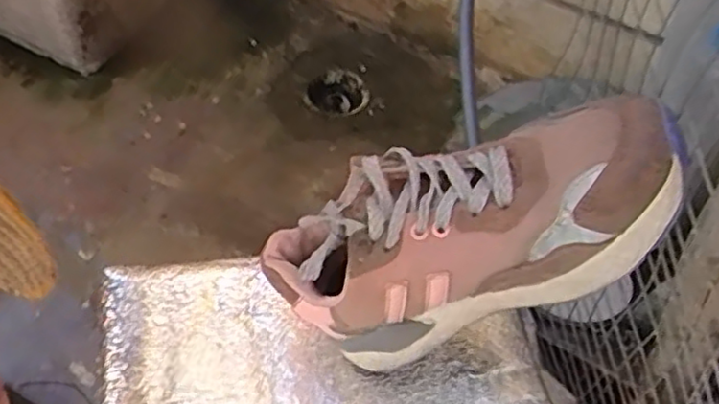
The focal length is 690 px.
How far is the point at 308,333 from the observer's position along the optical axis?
1.527 ft

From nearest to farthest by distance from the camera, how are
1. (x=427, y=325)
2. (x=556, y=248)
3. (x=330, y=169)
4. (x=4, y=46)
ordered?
1. (x=556, y=248)
2. (x=427, y=325)
3. (x=330, y=169)
4. (x=4, y=46)

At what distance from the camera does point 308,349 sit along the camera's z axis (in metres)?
0.457

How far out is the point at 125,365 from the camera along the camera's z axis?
17.42 inches

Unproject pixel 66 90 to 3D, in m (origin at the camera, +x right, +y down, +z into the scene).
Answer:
(-0.483, -0.184, 1.135)

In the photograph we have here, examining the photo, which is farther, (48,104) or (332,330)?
(48,104)

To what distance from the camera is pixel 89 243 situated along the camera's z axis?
3.169 feet

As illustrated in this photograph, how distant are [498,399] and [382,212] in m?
0.175

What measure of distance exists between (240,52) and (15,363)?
2.007 ft

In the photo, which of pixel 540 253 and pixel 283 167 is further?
pixel 283 167

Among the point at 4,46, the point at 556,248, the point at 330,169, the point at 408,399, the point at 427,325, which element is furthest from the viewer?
the point at 4,46

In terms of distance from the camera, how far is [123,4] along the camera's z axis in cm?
113.5

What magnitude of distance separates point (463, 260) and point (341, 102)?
87.1 centimetres

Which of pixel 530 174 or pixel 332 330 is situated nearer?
pixel 530 174

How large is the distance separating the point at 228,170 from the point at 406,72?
356 mm

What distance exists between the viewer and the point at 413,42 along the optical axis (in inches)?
45.97

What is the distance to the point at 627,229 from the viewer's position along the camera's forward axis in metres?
0.310

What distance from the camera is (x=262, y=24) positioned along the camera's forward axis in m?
1.264

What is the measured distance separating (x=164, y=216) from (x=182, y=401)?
61.1cm

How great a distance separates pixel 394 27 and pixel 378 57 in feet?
0.202

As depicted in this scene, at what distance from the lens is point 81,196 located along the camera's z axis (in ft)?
3.306

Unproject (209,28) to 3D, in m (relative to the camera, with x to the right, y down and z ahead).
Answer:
(-0.272, -0.315, 1.245)

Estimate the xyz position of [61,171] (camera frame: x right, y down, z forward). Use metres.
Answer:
(-0.445, -0.045, 1.028)
